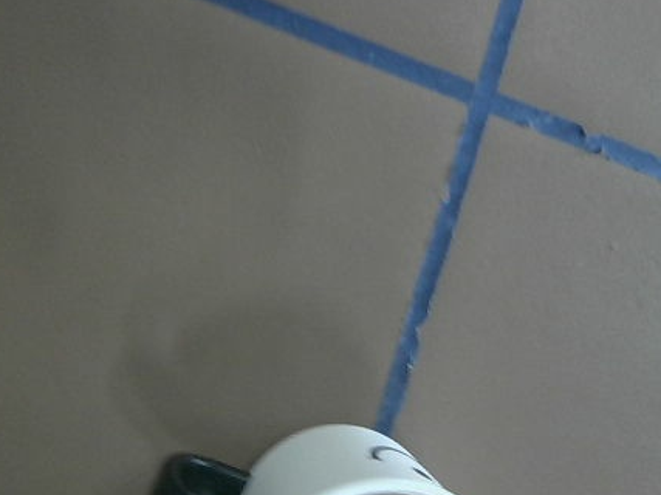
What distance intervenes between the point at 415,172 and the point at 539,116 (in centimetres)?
6.2

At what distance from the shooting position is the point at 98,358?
28.8 cm

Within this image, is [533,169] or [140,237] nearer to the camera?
[140,237]

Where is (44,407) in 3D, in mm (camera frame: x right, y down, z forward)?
(-113, 63, 285)

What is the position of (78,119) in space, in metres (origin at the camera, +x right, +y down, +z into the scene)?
(-0.098, -0.050, 0.285)

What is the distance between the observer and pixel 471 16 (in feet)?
1.019

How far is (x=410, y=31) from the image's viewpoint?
306 millimetres

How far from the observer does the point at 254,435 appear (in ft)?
0.981

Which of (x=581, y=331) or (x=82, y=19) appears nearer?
(x=82, y=19)

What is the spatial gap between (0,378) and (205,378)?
7.8 cm

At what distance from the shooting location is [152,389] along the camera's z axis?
0.292 metres

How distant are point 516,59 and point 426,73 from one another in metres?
0.042

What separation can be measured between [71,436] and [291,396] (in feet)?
0.290

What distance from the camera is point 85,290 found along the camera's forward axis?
0.287 metres

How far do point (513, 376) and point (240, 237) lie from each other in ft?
0.443

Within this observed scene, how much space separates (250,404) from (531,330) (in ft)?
0.420

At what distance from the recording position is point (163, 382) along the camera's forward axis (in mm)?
292

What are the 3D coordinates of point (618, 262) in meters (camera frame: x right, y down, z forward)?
(0.131, 0.007, 0.325)

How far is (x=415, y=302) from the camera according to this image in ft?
1.015

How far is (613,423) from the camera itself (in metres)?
0.326

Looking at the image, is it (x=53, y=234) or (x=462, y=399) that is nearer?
(x=53, y=234)
